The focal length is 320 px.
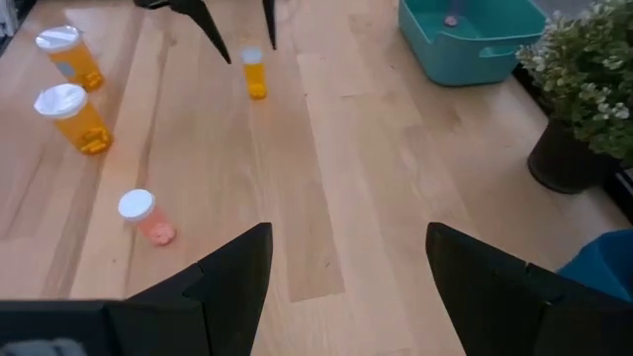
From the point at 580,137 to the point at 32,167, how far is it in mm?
525

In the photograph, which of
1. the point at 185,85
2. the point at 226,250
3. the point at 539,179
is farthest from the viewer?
the point at 185,85

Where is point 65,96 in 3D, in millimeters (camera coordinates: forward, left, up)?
(316, 252, 83)

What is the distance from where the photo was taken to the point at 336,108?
40.8 centimetres

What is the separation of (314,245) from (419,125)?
0.204 meters

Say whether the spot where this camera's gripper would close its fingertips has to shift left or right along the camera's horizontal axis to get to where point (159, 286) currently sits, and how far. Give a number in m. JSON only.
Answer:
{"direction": "left", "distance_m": 0.042}

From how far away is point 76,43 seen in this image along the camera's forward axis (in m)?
0.374

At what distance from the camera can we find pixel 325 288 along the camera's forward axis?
0.280 metres

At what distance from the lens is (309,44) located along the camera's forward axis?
19.13 inches

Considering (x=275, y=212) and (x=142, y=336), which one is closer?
(x=142, y=336)

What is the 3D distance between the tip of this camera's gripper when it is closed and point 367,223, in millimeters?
212

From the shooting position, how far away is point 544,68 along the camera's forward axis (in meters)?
0.251

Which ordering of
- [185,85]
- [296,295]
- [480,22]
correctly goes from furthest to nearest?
1. [480,22]
2. [185,85]
3. [296,295]

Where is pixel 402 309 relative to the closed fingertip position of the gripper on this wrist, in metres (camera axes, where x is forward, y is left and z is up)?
(0.162, -0.060, -0.092)

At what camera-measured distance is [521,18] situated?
421 millimetres

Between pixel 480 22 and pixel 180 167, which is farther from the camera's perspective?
pixel 480 22

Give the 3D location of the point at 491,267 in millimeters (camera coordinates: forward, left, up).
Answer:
(72, -39, -20)

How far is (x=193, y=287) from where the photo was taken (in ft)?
0.204

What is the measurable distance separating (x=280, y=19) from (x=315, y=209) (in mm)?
360

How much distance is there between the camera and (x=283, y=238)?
1.002 feet

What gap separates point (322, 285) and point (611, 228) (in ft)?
0.966

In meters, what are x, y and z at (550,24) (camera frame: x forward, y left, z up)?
(0.280, -0.205, 0.137)

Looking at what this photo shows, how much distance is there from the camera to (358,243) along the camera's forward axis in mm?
304

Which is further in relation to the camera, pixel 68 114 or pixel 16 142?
pixel 16 142

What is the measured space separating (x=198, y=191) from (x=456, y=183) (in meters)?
0.275

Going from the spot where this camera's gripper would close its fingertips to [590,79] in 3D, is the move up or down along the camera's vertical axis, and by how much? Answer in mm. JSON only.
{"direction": "up", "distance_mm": 88}

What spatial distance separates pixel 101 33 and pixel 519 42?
1.944ft
